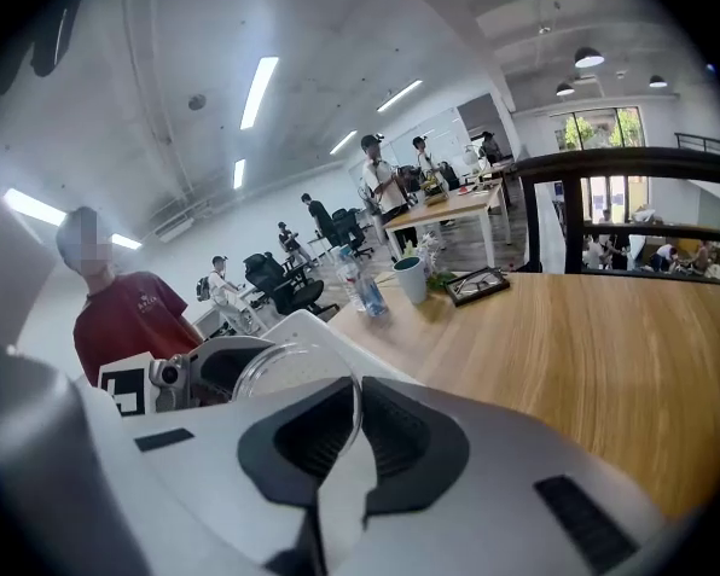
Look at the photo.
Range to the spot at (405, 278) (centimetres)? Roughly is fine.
47 cm
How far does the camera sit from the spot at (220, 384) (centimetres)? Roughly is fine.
15 cm
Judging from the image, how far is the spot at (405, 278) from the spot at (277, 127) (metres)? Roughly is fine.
4.75 m
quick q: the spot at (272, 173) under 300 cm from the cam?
no
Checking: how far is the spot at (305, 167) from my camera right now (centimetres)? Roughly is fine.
477 cm
